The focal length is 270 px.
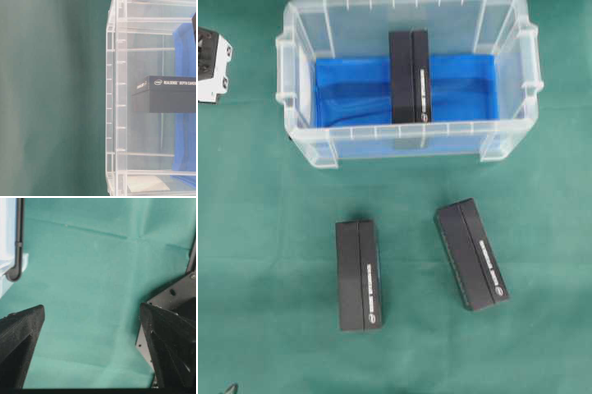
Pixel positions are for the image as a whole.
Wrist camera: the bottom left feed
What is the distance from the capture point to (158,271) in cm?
42.8

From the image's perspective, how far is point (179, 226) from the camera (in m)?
0.405

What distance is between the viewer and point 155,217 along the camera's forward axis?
402mm

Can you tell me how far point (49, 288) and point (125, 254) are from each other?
136 mm

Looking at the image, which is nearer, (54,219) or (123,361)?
(54,219)

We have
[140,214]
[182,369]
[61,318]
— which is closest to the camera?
[182,369]

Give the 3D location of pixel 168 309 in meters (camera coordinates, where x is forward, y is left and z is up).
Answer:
(0.433, -0.115, -0.022)

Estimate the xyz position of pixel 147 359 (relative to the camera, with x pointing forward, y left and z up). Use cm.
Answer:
(45.8, -8.6, -10.9)

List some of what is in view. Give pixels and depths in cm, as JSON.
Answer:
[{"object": "black base plate", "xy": [191, 304], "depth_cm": 42.8}]

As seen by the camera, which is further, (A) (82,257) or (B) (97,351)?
(B) (97,351)

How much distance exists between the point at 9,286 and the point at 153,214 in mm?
233

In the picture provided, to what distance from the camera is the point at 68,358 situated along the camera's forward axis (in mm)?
479

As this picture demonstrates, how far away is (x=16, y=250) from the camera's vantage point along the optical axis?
30.6 centimetres

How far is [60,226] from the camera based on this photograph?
1.331 feet

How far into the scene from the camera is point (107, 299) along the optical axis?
1.456 ft

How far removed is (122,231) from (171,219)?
7.5 centimetres

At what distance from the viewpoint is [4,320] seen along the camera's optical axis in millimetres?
124

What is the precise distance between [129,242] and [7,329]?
1.073 feet
